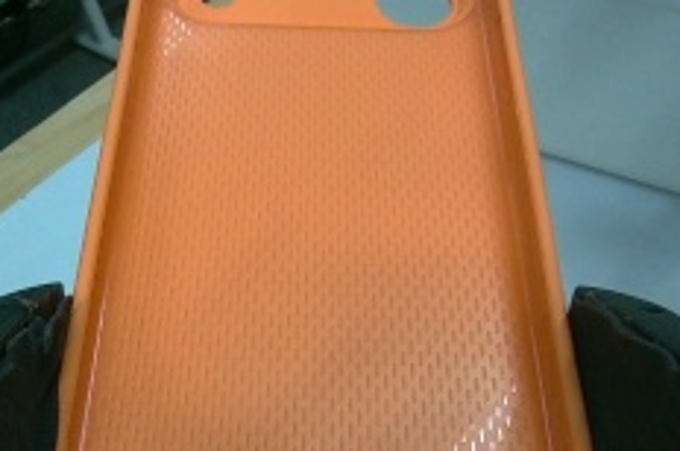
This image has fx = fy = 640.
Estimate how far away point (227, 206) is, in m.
0.103
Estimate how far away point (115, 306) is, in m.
0.098
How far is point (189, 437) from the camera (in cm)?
8.8
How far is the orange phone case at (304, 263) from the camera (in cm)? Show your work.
Real span ≈ 6.9 cm
Opposite edges: (83, 263), (555, 263)
Apparent span = 555 − 83 = 472 px
Depth = focal length × real span / apparent span = 640 × 6.9 / 472 = 9.4 cm
